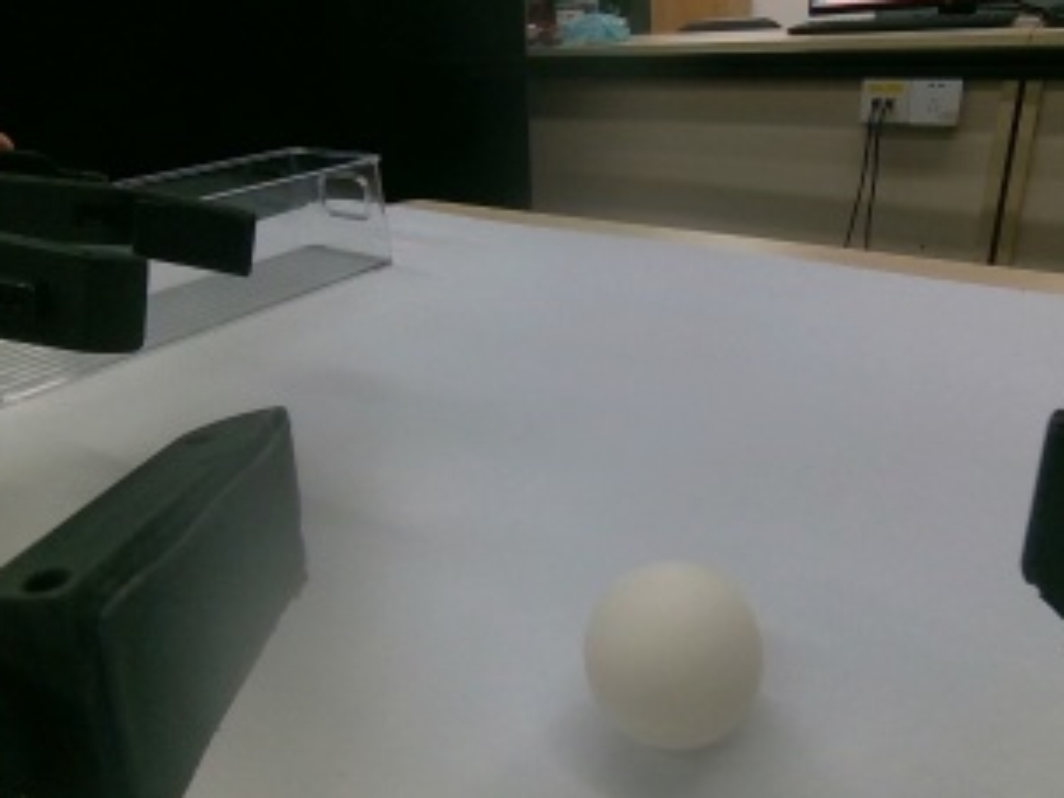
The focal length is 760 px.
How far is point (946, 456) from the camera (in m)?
0.27
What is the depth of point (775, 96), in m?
1.51
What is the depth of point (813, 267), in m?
0.45
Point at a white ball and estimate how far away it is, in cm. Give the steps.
Pixel: (670, 652)
Edges: (673, 565), (673, 747)
Span in pixels = 747 - 565 = 182 px
Actual span ≈ 3.7 cm
Depth = focal length * actual span / span in pixels = 760 * 3.7 / 182 = 15.5 cm
